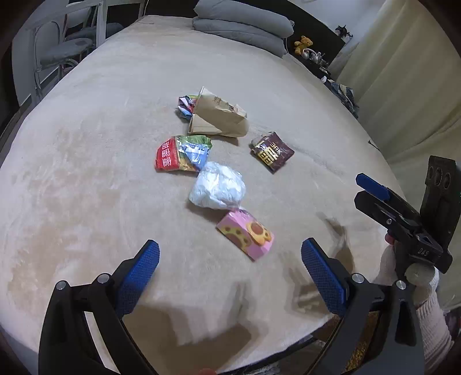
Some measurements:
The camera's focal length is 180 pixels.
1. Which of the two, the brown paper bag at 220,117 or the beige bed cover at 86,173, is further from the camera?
Farther: the brown paper bag
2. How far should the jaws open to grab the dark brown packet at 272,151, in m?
Around 0.062 meters across.
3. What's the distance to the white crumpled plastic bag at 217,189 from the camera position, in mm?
Close to 177 millimeters.
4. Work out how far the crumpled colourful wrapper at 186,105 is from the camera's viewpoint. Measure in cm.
About 23.5 centimeters.
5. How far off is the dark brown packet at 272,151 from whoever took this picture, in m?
It's roughly 0.269 meters from the lens.
